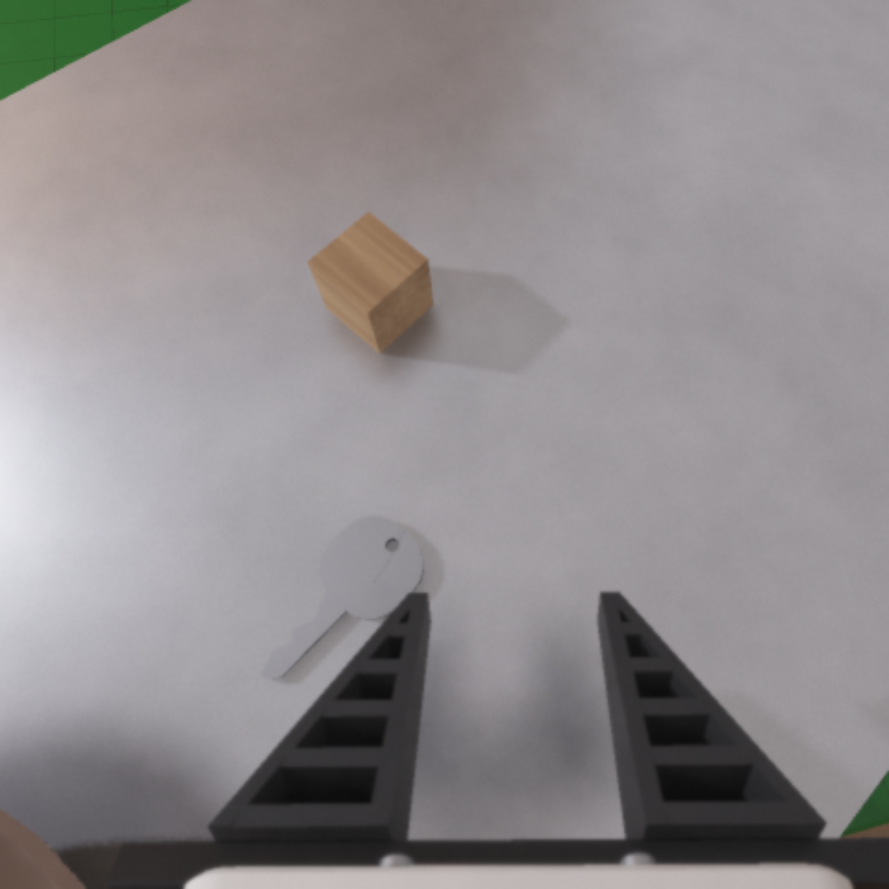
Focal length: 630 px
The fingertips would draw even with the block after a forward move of 8 cm.
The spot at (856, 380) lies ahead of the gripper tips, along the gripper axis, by 9 cm.
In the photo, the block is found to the left of the gripper.
